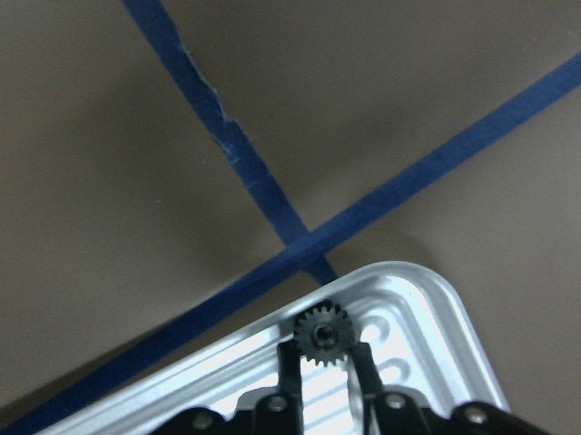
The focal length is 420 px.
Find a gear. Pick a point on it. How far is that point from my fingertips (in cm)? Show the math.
Where the fingertips would meet: at (323, 369), depth: about 16.0 cm
Gear: at (323, 328), depth: about 15.3 cm
Forward = object depth - fingertip depth = 15.3 - 16.0 = -0.7 cm
Right of the fingertips: about 0.0 cm
Down from the fingertips: about -1.7 cm
Straight-line distance = sqrt(forward^2 + right^2 + down^2) = sqrt((-0.7)^2 + 0.0^2 + (-1.7)^2) = 1.8 cm
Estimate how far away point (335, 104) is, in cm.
14.4
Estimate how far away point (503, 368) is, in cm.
17.1
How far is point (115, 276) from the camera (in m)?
0.151
